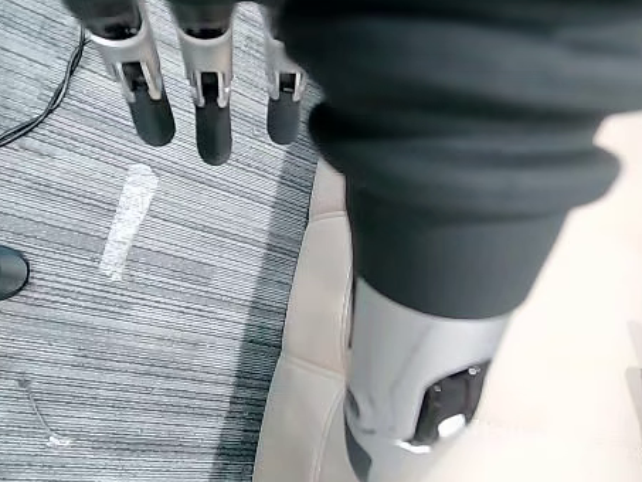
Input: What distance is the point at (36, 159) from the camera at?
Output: 0.514 m
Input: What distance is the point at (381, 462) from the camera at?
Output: 0.092 m
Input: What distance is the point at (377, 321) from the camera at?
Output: 0.075 m
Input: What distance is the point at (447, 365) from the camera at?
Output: 0.075 m
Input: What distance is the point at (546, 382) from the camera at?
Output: 0.350 m
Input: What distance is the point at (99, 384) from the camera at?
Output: 0.538 m
